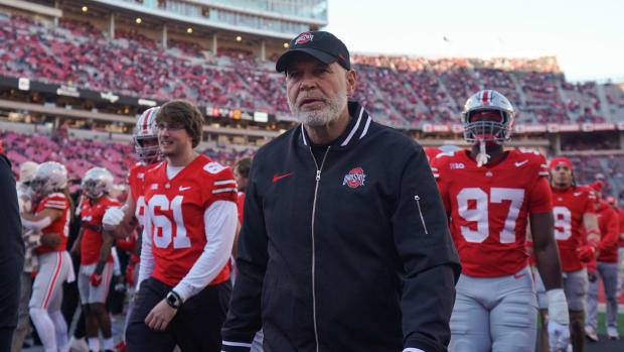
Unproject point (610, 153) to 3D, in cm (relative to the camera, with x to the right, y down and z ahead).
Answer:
(2571, -191, 4591)

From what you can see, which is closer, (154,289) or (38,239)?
(154,289)

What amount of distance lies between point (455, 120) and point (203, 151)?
74.7ft

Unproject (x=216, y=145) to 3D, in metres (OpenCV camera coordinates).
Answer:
(-7.47, -2.37, 41.84)

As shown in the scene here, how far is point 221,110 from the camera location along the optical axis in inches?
1642

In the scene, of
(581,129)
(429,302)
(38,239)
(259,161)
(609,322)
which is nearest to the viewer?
(429,302)

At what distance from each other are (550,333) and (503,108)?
5.31ft

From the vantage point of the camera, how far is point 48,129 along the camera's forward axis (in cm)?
3412

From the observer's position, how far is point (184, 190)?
11.5 ft

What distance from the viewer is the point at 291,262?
6.73ft

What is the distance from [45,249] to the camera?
585 cm

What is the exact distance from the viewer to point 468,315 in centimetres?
358

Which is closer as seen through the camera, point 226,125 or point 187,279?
point 187,279

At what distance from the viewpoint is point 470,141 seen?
156 inches

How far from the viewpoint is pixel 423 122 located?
155 feet

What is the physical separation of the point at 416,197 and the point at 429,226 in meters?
0.11

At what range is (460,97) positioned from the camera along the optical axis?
4966 centimetres

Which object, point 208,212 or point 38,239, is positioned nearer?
point 208,212

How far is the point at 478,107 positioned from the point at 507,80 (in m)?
51.9

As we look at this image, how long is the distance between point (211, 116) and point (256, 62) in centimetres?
1000

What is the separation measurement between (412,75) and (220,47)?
18911mm

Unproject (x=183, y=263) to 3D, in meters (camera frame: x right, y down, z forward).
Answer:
(-0.84, 0.57, 3.49)

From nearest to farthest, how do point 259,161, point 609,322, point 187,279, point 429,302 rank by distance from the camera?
point 429,302
point 259,161
point 187,279
point 609,322
